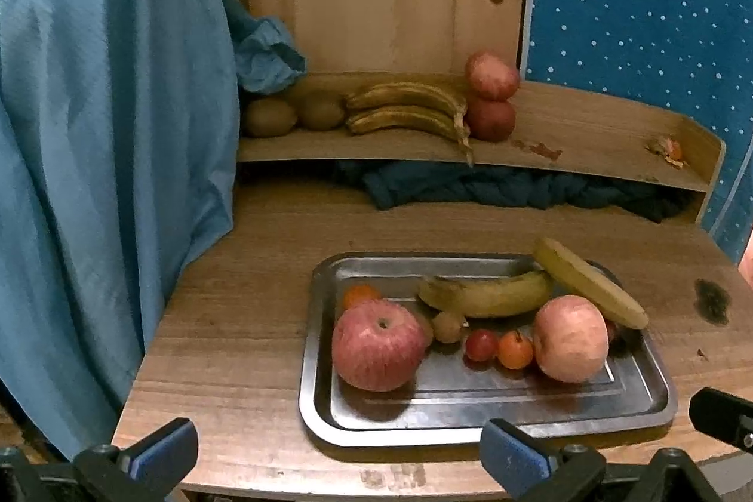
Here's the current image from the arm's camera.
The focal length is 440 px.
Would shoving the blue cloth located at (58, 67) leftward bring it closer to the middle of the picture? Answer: No
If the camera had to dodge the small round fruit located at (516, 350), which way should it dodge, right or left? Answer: Left
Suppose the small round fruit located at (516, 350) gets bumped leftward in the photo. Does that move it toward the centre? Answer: Yes
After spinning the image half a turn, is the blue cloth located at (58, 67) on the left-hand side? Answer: No
